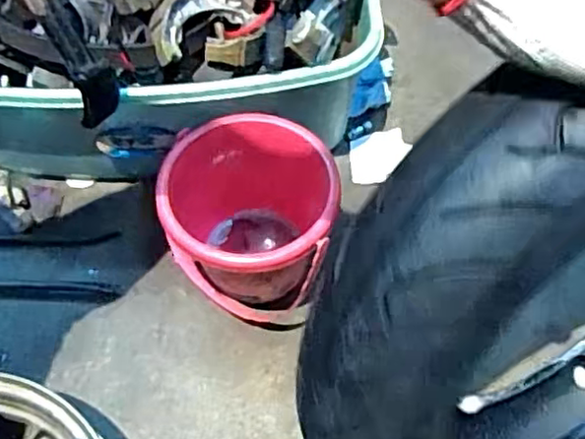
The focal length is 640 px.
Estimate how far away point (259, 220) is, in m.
0.517
